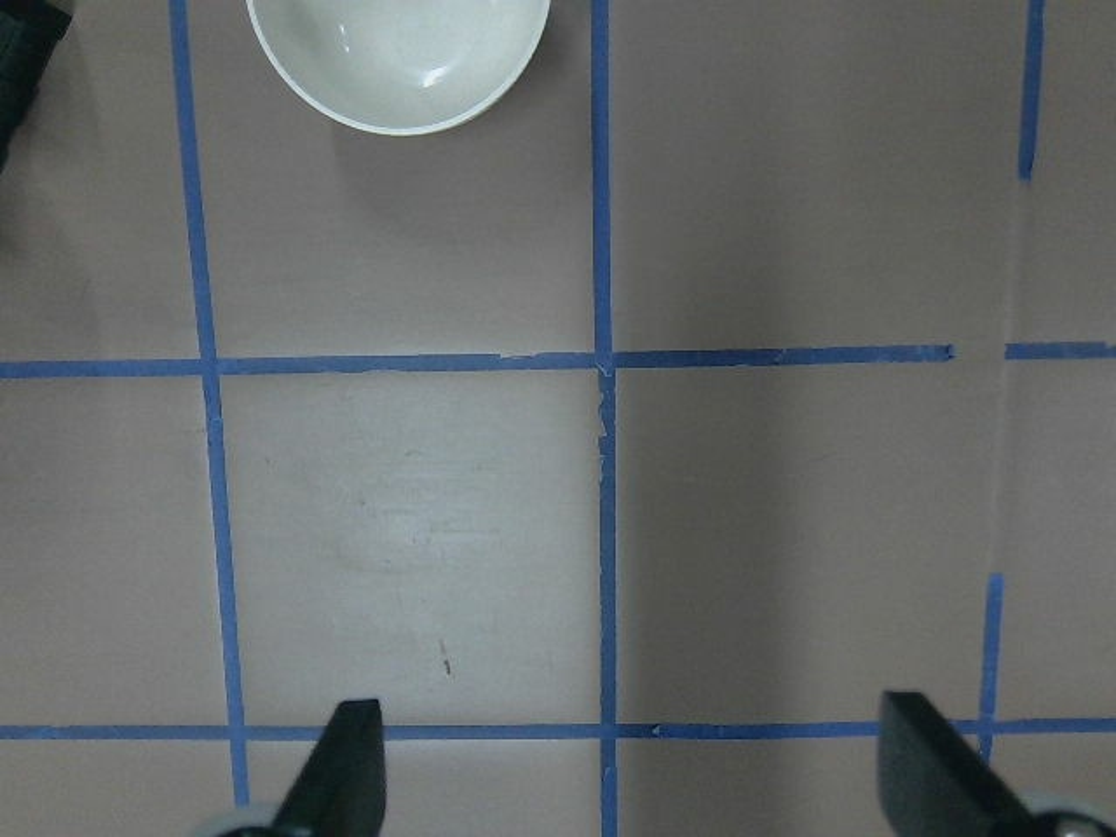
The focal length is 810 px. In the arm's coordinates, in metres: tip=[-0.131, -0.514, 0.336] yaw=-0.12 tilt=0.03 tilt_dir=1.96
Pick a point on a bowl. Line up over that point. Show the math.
Bowl: at (401, 68)
Where the gripper would land: (594, 465)
Gap right in the image ≈ -0.108 m
Gap up in the image ≈ 0.234 m
Image right, in the arm's axes = (cos(yaw), sin(yaw)) = (cos(-0.12), sin(-0.12)) = (0.993, -0.120)
Image up, in the arm's axes = (-sin(yaw), cos(yaw)) = (0.120, 0.993)
Move = gap right × image right + gap up × image up = -0.108 × (0.993, -0.120) + 0.234 × (0.120, 0.993) = (-0.079, 0.245) m
New position = tip + move = (-0.131, -0.514) + (-0.079, 0.245) = (-0.210, -0.269) m
Distance to move = √((-0.079)² + 0.245²) = 0.257 m
Lined up to begin with (within 0.02 m)? 0.257 ≥ 0.02, so no
